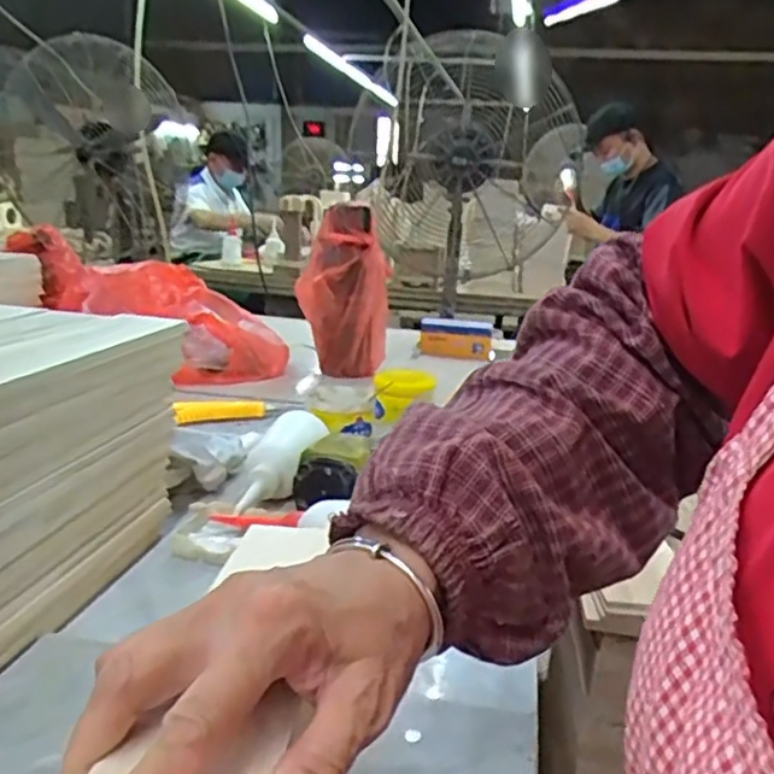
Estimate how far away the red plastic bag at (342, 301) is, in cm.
118.6
